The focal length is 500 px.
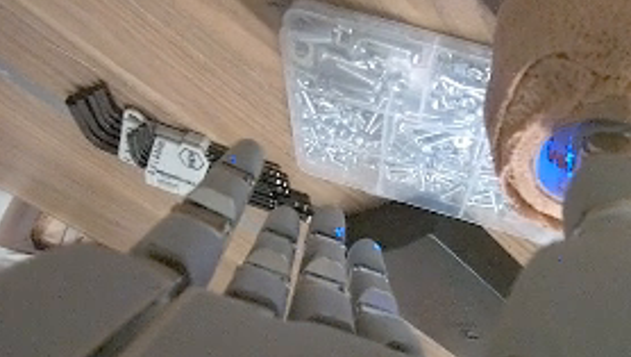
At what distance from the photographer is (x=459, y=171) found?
0.258m

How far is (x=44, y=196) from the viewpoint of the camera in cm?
55.1

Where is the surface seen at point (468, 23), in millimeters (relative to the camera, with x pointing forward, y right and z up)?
(202, 63, 57)

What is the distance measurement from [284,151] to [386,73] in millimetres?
113

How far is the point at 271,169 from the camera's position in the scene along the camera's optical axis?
0.343m

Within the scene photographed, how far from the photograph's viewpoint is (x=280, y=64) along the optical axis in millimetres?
264

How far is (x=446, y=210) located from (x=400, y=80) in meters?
0.089

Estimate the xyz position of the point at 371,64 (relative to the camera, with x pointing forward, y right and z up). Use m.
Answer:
(0.227, 0.026, 0.046)

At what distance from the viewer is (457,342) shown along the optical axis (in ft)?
1.251

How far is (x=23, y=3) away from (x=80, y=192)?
0.232 meters

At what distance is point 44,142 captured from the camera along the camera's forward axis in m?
0.444

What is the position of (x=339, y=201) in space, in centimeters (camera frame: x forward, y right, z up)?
(34.5, 1.9, -1.5)

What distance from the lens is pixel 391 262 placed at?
315 millimetres

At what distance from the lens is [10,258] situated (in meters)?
0.582

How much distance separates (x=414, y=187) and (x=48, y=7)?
8.56 inches

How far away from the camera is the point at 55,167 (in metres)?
0.479
